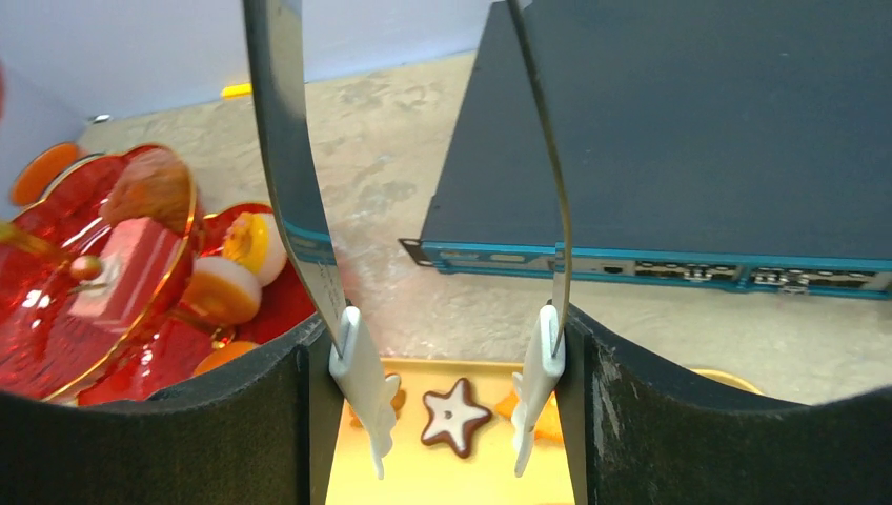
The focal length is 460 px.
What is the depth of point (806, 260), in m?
0.249
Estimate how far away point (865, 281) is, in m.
0.255
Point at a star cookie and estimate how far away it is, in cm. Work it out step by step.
Location: (460, 416)
Opposite edges: (445, 442), (467, 379)
Apparent size = √((467 − 445)² + (442 − 379)²) = 67 px
Actual size ≈ 4.2 cm
Depth = focal length × actual size ÷ apparent size = 460 × 4.2 ÷ 67 = 28.8 cm
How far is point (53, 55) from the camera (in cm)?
63.8
